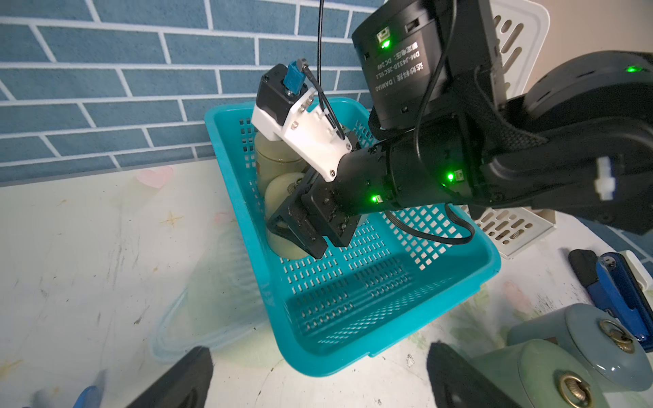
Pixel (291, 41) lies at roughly 0.363m from the camera.
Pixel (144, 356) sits 0.238m from the camera.
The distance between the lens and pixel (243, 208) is 0.235m.
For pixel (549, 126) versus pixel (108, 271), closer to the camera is pixel (549, 126).
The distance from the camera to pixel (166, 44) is 0.308m.
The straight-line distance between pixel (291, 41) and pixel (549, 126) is 0.373m.
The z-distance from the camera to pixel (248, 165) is 0.395m.
